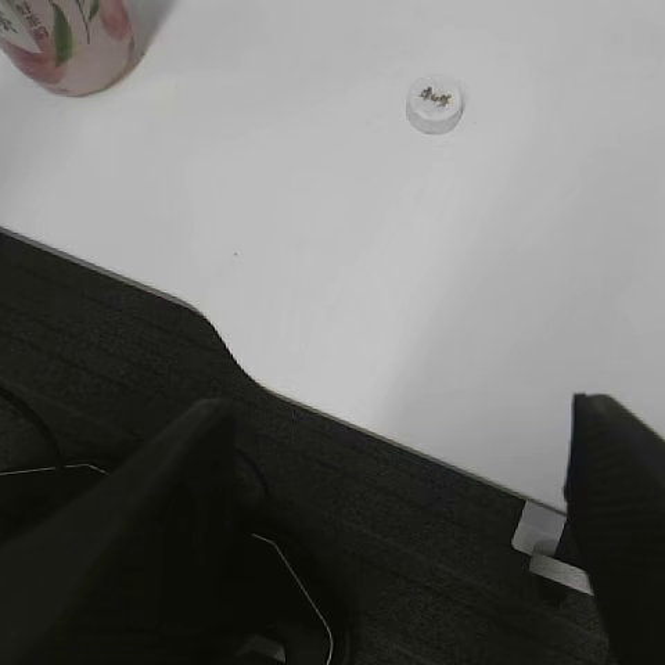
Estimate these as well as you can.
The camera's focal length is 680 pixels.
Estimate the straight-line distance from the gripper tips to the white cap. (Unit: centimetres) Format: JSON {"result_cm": 26.7}
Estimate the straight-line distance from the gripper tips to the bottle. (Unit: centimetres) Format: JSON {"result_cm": 30.4}
